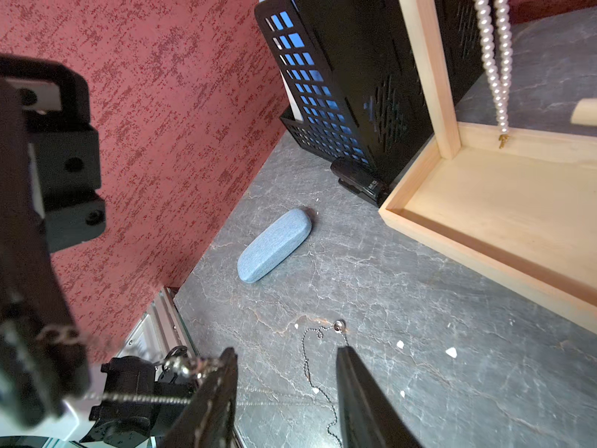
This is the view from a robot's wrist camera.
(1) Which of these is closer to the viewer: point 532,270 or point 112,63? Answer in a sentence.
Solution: Between point 532,270 and point 112,63, the one that comes first in depth is point 532,270.
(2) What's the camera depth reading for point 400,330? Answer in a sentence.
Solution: The photo places point 400,330 at a depth of 0.297 meters.
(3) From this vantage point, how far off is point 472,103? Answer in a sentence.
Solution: Point 472,103 has a depth from the camera of 0.385 meters.
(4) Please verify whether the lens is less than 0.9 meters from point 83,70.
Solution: Yes.
